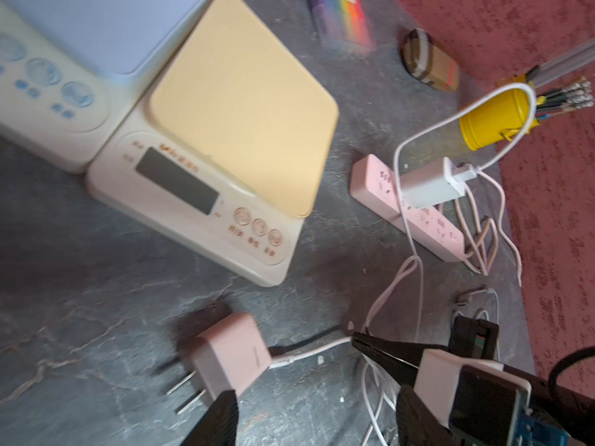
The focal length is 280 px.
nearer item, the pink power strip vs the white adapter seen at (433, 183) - The white adapter.
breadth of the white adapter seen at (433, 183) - 45 millimetres.
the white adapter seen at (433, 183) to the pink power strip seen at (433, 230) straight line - 91 millimetres.
